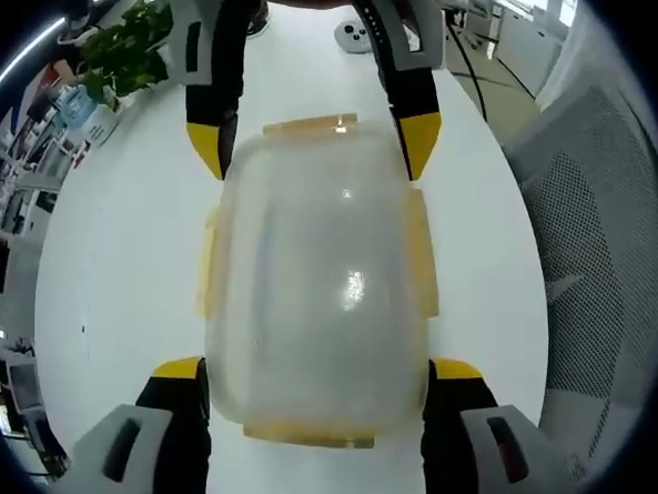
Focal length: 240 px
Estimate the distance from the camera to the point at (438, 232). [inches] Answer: ~7.1 in
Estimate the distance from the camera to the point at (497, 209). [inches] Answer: ~7.0 in
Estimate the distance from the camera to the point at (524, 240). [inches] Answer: ~6.5 in
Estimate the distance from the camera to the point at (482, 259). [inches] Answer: ~6.5 in
